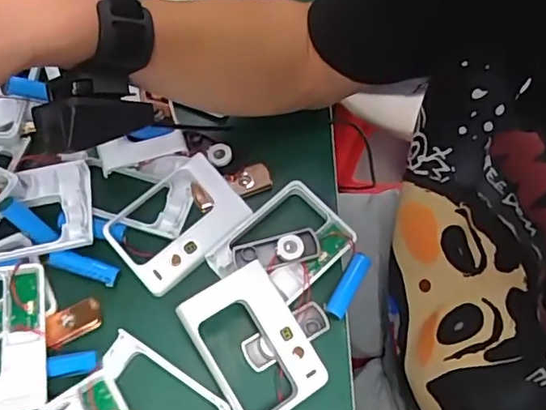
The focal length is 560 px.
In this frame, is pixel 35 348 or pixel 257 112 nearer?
pixel 35 348

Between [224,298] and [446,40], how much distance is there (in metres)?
0.21

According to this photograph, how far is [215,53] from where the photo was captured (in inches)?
13.56

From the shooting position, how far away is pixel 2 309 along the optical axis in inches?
14.84

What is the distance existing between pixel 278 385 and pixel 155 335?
9.1cm

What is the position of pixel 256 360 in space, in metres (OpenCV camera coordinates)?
(-0.012, 0.106, 0.379)

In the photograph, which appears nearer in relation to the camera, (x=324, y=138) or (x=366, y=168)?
(x=324, y=138)

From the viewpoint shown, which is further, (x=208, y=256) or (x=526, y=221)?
(x=208, y=256)

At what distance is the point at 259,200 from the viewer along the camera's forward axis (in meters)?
0.43

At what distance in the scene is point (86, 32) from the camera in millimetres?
273

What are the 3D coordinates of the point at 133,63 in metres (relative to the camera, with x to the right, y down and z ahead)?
(-0.077, -0.078, 0.306)

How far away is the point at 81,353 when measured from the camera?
361mm

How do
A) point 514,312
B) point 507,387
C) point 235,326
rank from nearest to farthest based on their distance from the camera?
point 507,387 → point 514,312 → point 235,326

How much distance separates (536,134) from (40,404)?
1.071 feet

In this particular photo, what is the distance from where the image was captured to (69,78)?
0.984 feet

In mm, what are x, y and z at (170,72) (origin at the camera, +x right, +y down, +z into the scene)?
(-62, -80, 334)

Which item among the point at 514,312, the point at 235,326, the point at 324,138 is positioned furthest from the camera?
the point at 324,138

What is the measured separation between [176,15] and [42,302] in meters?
0.21

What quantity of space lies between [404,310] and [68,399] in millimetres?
261

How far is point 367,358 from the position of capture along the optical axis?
59.6cm

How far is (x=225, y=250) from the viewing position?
40.5 cm

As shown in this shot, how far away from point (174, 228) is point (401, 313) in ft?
0.65

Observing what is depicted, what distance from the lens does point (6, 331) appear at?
1.163ft
